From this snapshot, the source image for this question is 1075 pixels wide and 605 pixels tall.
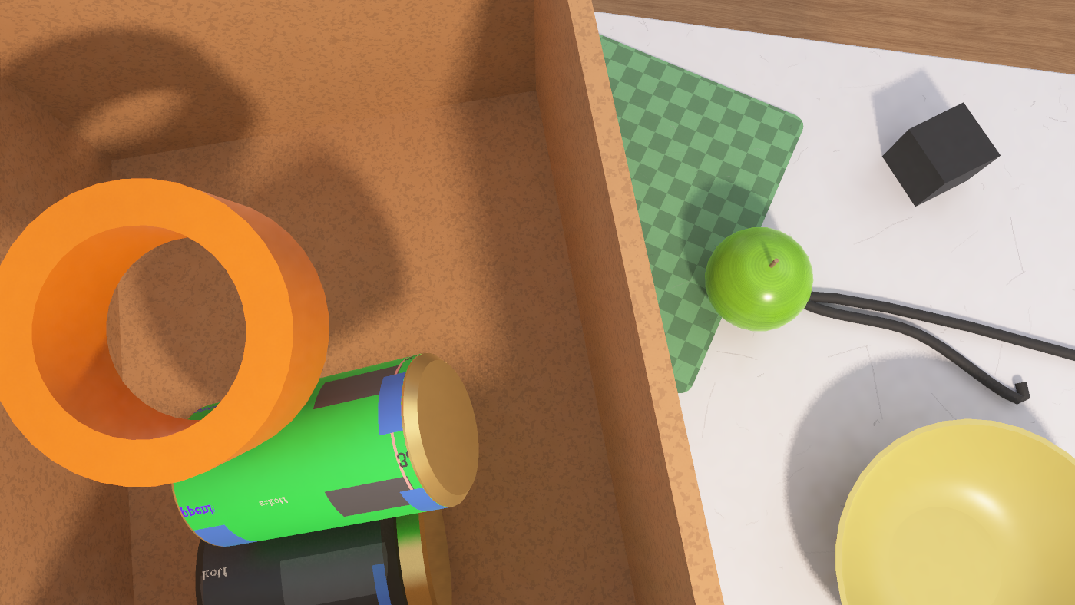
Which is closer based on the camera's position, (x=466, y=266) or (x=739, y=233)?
(x=739, y=233)

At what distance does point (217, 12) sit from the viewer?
0.395 metres

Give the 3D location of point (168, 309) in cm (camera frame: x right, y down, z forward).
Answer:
(-23.0, 0.5, 49.3)

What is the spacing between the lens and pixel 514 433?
1.550ft

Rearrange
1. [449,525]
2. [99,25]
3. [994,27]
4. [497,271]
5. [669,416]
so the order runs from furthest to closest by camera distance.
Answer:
[994,27], [497,271], [449,525], [99,25], [669,416]

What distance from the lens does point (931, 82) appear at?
1.740ft

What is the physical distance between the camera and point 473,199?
50.8cm

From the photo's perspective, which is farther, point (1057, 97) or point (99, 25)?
point (1057, 97)

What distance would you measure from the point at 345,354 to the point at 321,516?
0.552 feet

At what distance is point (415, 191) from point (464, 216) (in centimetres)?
3.7

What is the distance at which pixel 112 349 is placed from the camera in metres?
0.477

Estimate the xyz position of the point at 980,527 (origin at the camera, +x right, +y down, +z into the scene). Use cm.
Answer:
(25.7, 13.1, 45.8)

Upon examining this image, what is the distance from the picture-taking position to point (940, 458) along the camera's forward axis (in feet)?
1.485

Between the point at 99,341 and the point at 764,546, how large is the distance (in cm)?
36.3

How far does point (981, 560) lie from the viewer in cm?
45.4

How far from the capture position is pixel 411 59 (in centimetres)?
46.5

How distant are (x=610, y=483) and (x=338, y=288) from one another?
0.206 metres
